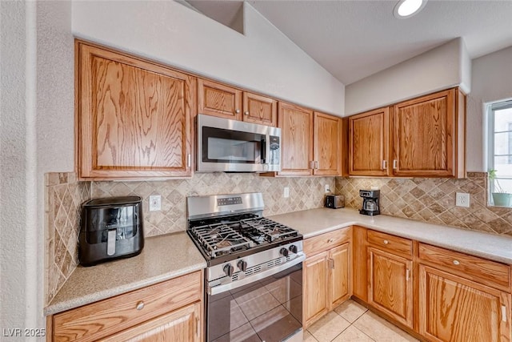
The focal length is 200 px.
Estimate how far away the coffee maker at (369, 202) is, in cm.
229.1
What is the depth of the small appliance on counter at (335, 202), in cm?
262.9
